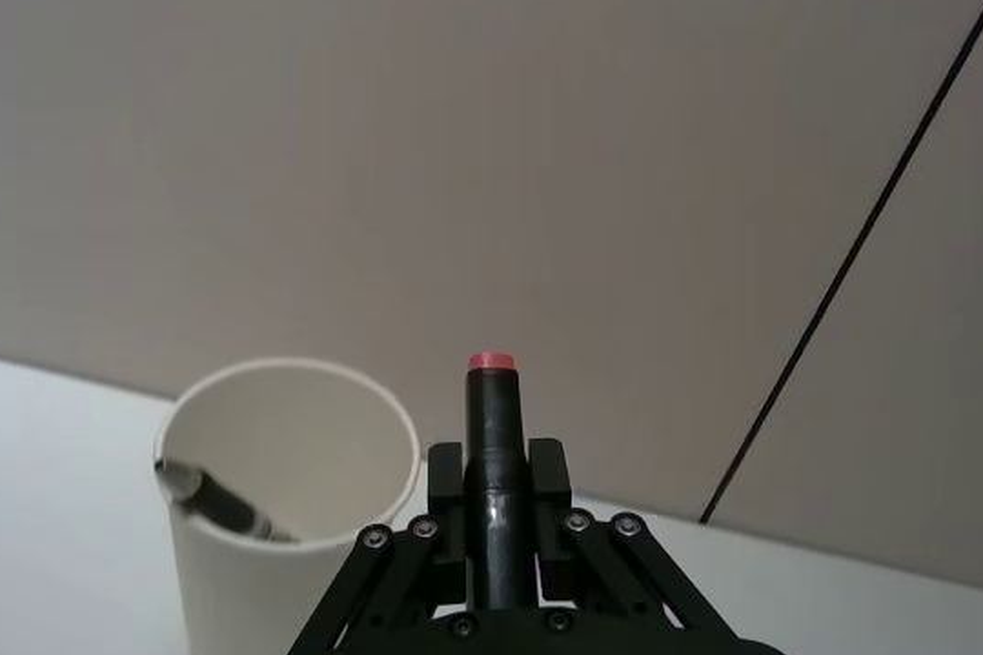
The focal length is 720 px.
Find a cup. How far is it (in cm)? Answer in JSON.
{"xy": [272, 552], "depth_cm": 21.7}
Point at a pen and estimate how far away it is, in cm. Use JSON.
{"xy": [486, 428], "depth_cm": 16.8}
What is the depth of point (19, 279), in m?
0.387
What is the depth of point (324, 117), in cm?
31.9
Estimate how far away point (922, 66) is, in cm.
27.7
